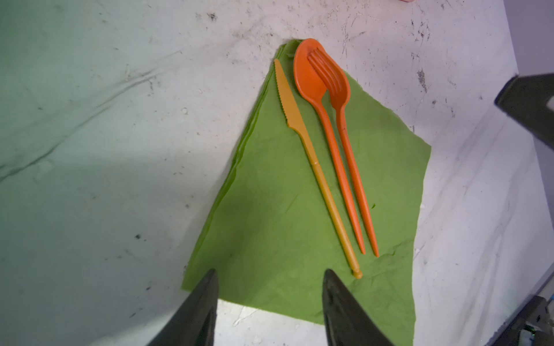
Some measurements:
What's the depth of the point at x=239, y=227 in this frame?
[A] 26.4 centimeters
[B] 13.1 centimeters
[B]
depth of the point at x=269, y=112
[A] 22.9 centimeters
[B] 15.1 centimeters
[B]
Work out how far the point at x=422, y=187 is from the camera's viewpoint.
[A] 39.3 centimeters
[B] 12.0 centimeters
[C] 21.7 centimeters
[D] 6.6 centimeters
[C]
